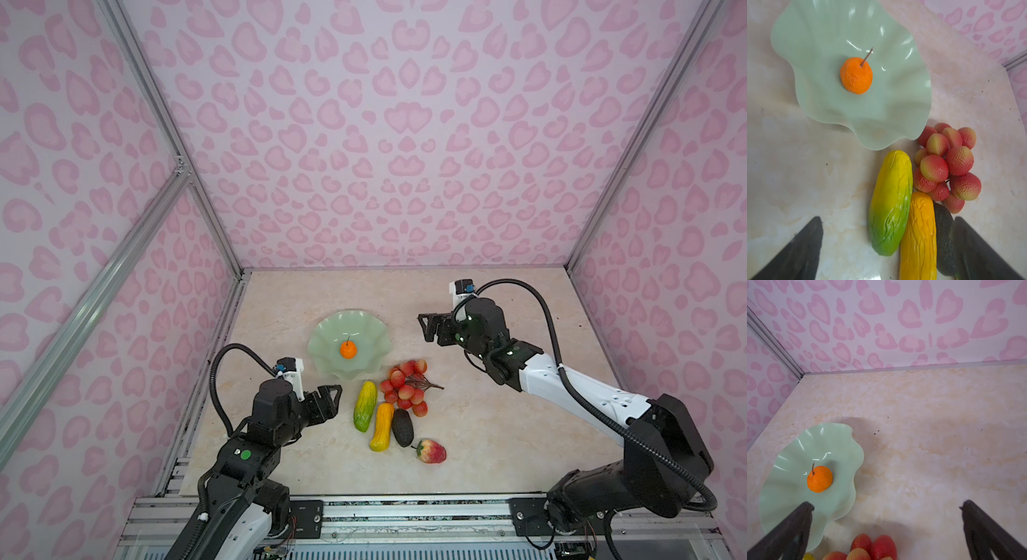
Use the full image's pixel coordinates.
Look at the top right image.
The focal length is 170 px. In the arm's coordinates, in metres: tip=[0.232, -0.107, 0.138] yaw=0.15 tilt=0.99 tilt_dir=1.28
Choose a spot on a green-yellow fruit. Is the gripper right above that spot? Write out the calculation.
Green-yellow fruit: pixel (891, 204)
Where the gripper would land: (823, 216)
Offset right in the picture: about 0.064 m
Offset up in the picture: about 0.011 m
Picture right, in the arm's axes = (cos(yaw), sin(yaw)) = (cos(0.15), sin(0.15)) = (0.989, 0.149)
Picture up, in the arm's axes = (-sin(yaw), cos(yaw)) = (-0.149, 0.989)
Move = offset right * picture right + offset up * picture up = 0.064 * (0.989, 0.149) + 0.011 * (-0.149, 0.989) = (0.062, 0.020) m
Goal = tip + move = (0.232, -0.107) + (0.062, 0.020) = (0.294, -0.087) m
Length of the move = sqrt(0.062^2 + 0.020^2) = 0.065 m
Lined up (within 0.02 m)? 0.065 >= 0.02, so no
